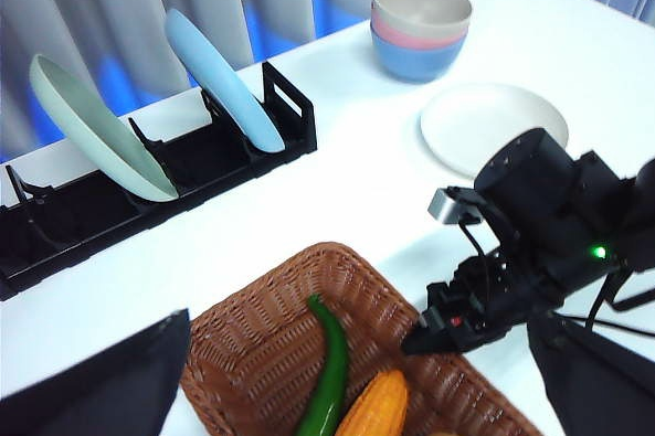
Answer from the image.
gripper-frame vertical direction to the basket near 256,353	down
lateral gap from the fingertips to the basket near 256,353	103 millimeters left
